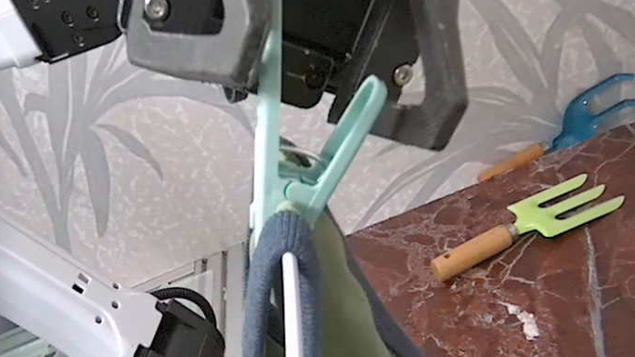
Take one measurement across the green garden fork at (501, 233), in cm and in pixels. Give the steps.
Physical span ~ 18.9 cm
Edges: (431, 263), (604, 190)
Span in the image = sqrt((604 - 431)**2 + (263 - 190)**2) = 188 px
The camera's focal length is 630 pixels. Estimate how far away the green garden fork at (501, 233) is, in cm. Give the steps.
Distance = focal length * physical span / span in the image = 630 * 18.9 / 188 = 63.3 cm
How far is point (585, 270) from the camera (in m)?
0.565
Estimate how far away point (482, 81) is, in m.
0.727
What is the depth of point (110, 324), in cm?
46.1
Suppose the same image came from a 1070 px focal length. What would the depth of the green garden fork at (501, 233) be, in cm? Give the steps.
Distance = focal length * physical span / span in the image = 1070 * 18.9 / 188 = 107.6 cm
